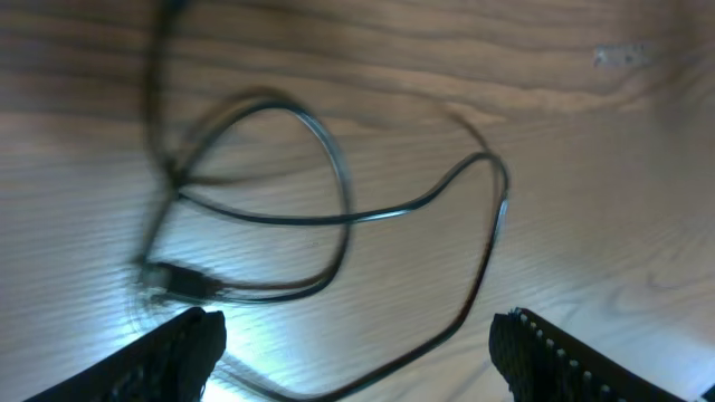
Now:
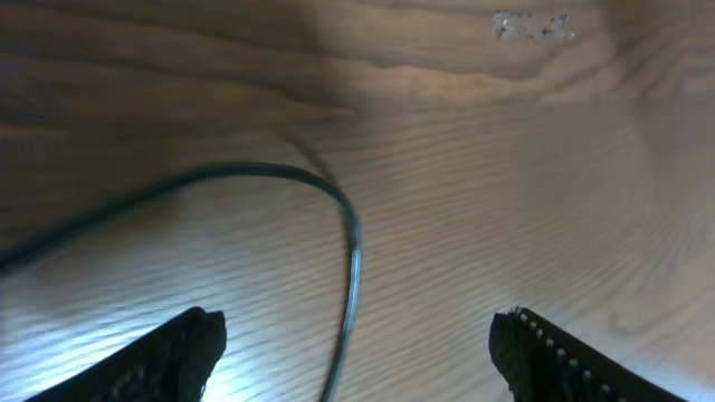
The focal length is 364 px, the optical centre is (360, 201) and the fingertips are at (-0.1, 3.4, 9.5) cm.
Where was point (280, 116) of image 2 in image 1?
[471, 121]
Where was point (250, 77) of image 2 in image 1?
[460, 99]
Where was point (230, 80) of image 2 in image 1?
[452, 101]
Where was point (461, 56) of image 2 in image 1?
[571, 80]
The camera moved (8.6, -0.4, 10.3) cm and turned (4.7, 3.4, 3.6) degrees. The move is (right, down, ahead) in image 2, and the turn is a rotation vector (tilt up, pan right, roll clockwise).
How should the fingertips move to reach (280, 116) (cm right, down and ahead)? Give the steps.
Same point in image 1: (471, 121)
Lens distortion: small
Without the rotation = (471, 121) rotated by (-4.7, -3.4, -3.6) degrees = (442, 147)
Parallax in x = 442 − 280 = 162 px
Pixels from centre = 442 − 360 = 82 px
Depth = (focal length × move right − pixels from centre × move ahead) ÷ parallax = (364 × 8.6 − 82 × 10.3) ÷ 162 = (3130.4 − 844.6) ÷ 162 = 2285.8 ÷ 162 = 14.1 cm
Right of the camera = (x − centre x) × depth ÷ focal length = (280 − 360) × 14.1 ÷ 364 = -3.1 cm
Down from the camera = (y − centre y) × depth ÷ focal length = (116 − 201) × 14.1 ÷ 364 = -3.3 cm
Offset = (right, down, depth) − fingertips = (-3.1, -3.3, 14.1) − (-0.1, 3.4, 9.5) = (-3.0, -6.7, 4.6) cm
If I closed now, would that point be between the fingertips? no
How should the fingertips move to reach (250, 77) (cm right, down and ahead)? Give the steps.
Same point in image 1: (460, 99)
Lens distortion: small
Without the rotation = (460, 99) rotated by (-4.7, -3.4, -3.6) degrees = (430, 127)
Parallax in x = 430 − 250 = 180 px
Pixels from centre = 430 − 360 = 70 px
Depth = (focal length × move right − pixels from centre × move ahead) ÷ parallax = (364 × 8.6 − 70 × 10.3) ÷ 180 = (3130.4 − 721) ÷ 180 = 2409.4 ÷ 180 = 13.4 cm
Right of the camera = (x − centre x) × depth ÷ focal length = (250 − 360) × 13.4 ÷ 364 = -4.0 cm
Down from the camera = (y − centre y) × depth ÷ focal length = (77 − 201) × 13.4 ÷ 364 = -4.6 cm
Offset = (right, down, depth) − fingertips = (-4.0, -4.6, 13.4) − (-0.1, 3.4, 9.5) = (-3.9, -8.0, 3.9) cm
If I closed now, would that point be between the fingertips? no
